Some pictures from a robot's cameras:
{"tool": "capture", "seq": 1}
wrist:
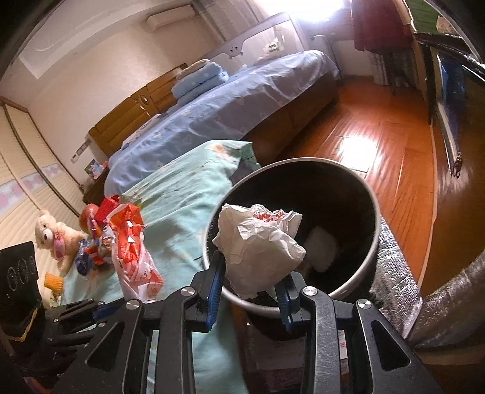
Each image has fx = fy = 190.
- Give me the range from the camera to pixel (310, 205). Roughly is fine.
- 28 cm
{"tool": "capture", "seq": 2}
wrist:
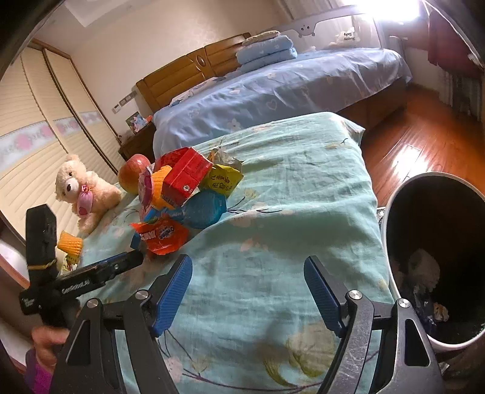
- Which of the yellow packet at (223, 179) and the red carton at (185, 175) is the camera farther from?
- the yellow packet
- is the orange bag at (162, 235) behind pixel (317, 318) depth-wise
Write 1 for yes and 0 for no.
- 1
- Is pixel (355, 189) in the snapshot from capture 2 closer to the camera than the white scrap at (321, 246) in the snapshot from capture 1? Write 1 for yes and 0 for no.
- 1
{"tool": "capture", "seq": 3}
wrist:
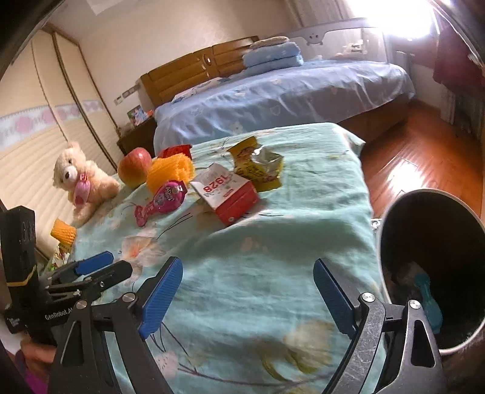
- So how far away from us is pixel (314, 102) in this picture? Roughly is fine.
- 57 cm
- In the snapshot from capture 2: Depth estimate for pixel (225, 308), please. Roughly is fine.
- 13 cm
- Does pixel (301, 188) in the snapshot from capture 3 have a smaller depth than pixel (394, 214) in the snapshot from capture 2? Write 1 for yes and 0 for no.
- 0
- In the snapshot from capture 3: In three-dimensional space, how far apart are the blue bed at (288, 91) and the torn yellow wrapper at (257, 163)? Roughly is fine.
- 51 cm
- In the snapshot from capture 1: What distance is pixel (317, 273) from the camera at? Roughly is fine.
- 28 cm
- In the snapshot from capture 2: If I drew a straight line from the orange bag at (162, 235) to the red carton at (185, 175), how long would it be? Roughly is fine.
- 8 cm
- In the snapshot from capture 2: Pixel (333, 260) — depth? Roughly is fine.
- 12 cm
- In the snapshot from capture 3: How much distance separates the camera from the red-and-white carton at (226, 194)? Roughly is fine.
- 19 cm
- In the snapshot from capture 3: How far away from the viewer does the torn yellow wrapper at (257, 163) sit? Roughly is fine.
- 20 cm
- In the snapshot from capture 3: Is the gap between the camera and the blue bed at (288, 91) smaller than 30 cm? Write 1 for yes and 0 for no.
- 0
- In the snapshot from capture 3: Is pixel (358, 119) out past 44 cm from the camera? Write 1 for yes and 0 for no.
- 1
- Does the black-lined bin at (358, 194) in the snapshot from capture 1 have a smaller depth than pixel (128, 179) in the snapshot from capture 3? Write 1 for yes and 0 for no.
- 1
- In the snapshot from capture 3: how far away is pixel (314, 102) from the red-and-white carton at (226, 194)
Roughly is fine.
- 60 cm
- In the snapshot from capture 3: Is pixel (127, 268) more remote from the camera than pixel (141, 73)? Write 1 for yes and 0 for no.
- 0
